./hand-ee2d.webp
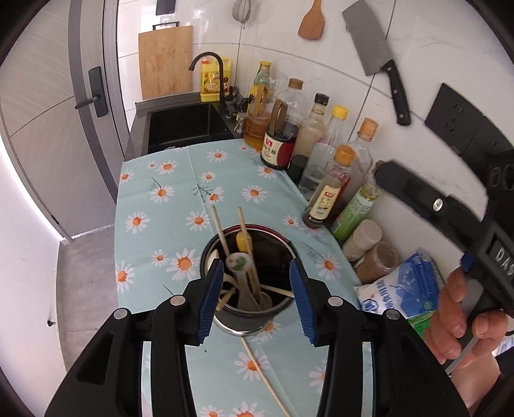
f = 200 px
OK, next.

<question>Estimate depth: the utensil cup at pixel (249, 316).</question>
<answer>Roughly 17 centimetres.</answer>
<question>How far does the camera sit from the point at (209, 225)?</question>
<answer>Roughly 42 centimetres.</answer>
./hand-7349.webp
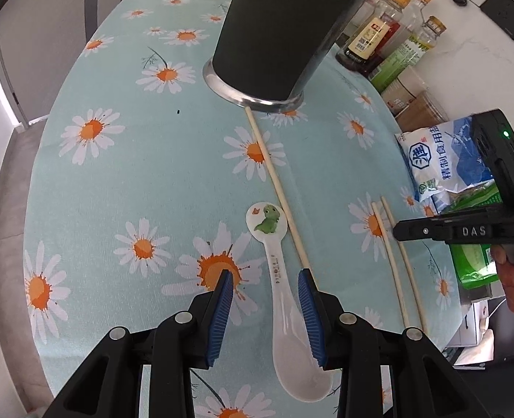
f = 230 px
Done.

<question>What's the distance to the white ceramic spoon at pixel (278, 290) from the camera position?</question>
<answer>Roughly 14 centimetres.</answer>
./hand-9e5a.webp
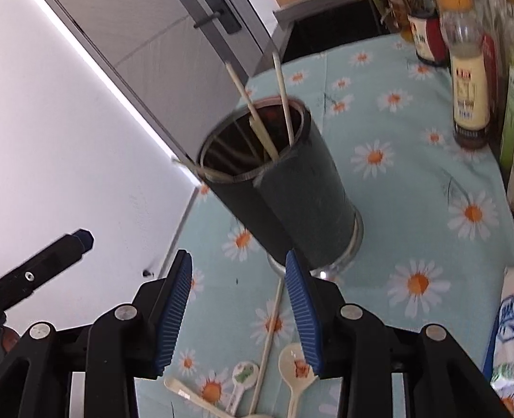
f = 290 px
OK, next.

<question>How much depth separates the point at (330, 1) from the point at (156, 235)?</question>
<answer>Roughly 89 centimetres.</answer>
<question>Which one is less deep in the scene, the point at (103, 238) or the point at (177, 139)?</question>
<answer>The point at (103, 238).</answer>
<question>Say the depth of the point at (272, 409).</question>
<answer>Roughly 24 centimetres.</answer>
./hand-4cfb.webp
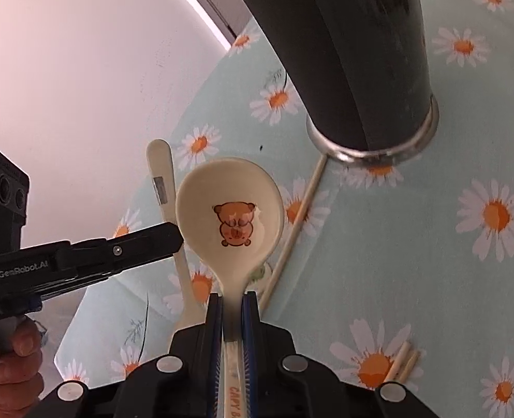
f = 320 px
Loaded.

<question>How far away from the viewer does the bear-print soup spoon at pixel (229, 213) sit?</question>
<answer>Roughly 12 centimetres.</answer>
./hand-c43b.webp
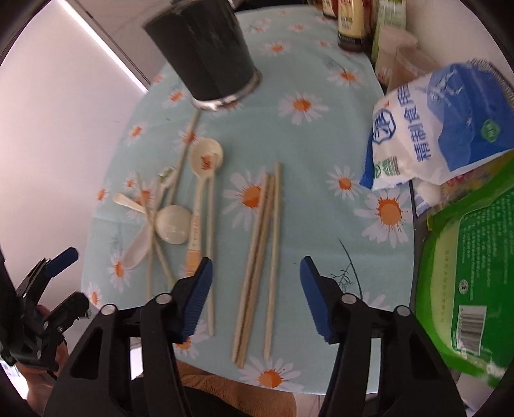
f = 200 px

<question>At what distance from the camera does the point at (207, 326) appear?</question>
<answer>Roughly 17 centimetres.</answer>
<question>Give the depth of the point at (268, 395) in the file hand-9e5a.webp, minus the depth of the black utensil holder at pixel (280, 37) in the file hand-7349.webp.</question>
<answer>11 centimetres.</answer>
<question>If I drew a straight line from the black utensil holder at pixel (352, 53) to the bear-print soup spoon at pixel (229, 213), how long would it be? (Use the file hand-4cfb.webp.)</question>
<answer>Roughly 11 centimetres.</answer>
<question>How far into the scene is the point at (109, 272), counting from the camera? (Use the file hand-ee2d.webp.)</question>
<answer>Roughly 110 centimetres.</answer>
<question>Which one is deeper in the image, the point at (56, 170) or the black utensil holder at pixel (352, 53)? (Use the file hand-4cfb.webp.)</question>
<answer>The point at (56, 170).</answer>
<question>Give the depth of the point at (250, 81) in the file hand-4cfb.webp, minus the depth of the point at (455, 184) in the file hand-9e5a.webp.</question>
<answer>7 centimetres.</answer>
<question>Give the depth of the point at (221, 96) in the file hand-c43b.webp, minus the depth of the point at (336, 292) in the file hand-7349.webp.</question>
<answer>9 centimetres.</answer>
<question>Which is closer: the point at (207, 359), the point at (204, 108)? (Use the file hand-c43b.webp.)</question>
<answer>The point at (207, 359).</answer>
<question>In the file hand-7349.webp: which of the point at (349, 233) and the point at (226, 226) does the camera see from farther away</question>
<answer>The point at (349, 233).</answer>
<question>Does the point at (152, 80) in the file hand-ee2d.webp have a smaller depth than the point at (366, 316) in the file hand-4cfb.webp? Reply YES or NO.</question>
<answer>NO.</answer>
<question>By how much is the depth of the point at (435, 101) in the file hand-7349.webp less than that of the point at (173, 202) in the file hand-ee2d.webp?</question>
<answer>19 centimetres.</answer>
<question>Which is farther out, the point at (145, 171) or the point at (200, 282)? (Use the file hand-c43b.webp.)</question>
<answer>The point at (145, 171).</answer>
